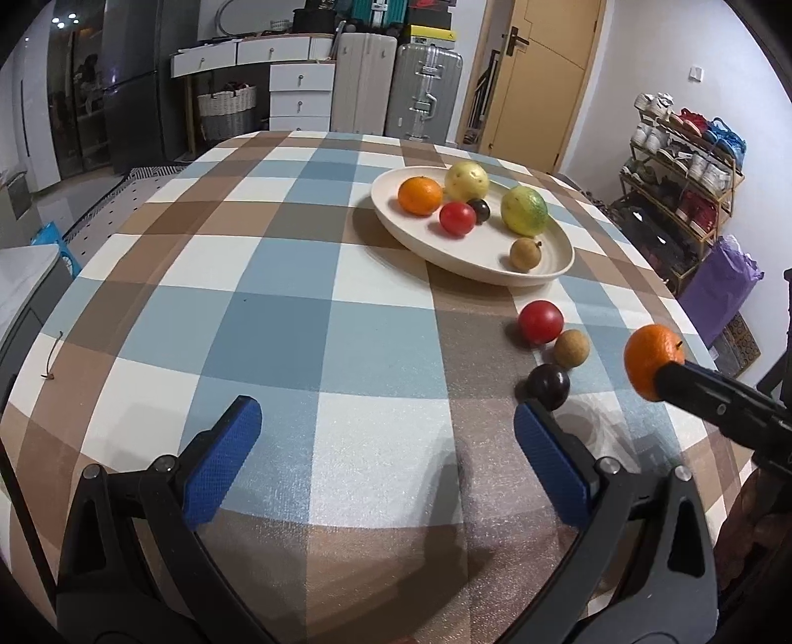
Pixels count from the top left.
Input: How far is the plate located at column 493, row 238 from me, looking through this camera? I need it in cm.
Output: About 27.4 cm
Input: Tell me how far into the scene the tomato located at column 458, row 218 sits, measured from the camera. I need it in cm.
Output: About 24.5 cm
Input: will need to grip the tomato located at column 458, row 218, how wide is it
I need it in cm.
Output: About 3.0 cm
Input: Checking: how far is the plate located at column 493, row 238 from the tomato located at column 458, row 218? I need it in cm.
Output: About 5.2 cm
